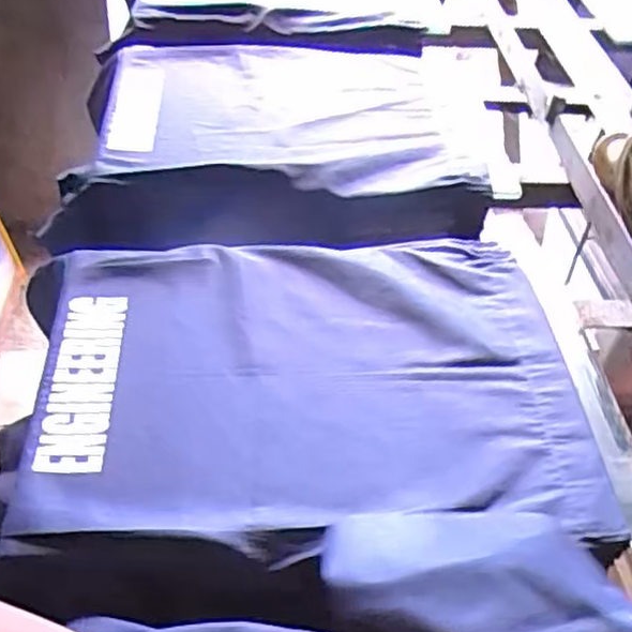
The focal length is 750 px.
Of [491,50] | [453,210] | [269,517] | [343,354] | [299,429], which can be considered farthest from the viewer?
[491,50]

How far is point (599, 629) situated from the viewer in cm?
51.0

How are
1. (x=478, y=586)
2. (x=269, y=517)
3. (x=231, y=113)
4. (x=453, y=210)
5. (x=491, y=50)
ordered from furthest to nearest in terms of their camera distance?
(x=491, y=50) > (x=231, y=113) > (x=453, y=210) > (x=269, y=517) > (x=478, y=586)

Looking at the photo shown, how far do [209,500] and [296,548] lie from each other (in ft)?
0.312

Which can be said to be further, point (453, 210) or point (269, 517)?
point (453, 210)

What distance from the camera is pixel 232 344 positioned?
0.826 m

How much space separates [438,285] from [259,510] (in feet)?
1.248

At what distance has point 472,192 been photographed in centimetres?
108.6

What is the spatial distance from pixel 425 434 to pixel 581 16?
1368mm

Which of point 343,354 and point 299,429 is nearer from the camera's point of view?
point 299,429

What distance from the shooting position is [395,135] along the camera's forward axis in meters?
1.181

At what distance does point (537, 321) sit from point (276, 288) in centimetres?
30.7

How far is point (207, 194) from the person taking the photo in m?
1.076

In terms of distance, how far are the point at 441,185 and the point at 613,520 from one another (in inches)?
21.30

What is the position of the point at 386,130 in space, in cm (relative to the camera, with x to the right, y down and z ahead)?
(11.0, -29.2, 118.5)

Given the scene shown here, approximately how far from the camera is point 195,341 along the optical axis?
0.829 m

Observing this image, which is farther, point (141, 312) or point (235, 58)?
point (235, 58)

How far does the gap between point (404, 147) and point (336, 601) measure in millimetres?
776

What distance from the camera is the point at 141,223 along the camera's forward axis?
110.4 cm

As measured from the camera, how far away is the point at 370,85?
1.283 meters

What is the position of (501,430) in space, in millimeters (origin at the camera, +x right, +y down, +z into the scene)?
(192, 118, 775)

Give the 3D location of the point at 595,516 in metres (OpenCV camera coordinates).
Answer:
(0.262, 0.189, 0.704)

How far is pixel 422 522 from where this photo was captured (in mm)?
631
